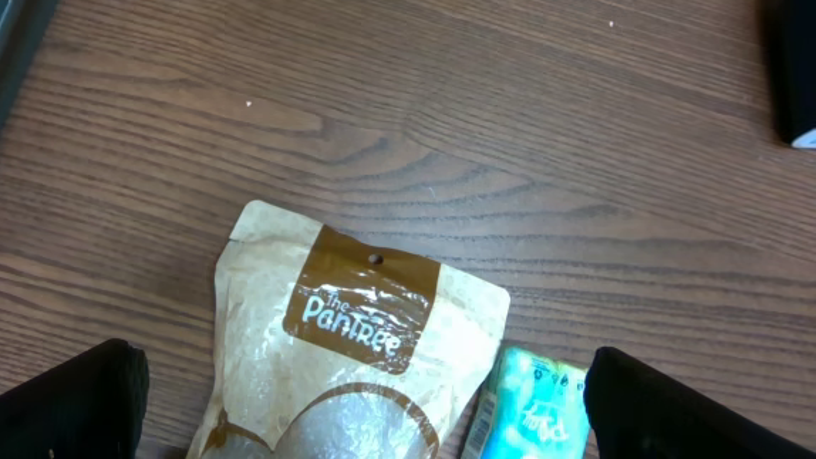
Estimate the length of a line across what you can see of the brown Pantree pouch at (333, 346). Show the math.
Physical size ≈ 14.1 cm
Edges: (217, 329), (490, 370)
Size in pixels = √((490 - 217)² + (370 - 329)²) = 276 px
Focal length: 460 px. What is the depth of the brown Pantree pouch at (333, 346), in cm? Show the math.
Depth = focal length × physical size / size in pixels = 460 × 14.1 / 276 = 23.5 cm
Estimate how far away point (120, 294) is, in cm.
24.6
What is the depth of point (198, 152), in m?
0.262
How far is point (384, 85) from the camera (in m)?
0.280
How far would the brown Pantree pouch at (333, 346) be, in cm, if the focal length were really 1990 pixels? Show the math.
Depth = focal length × physical size / size in pixels = 1990 × 14.1 / 276 = 101.7 cm
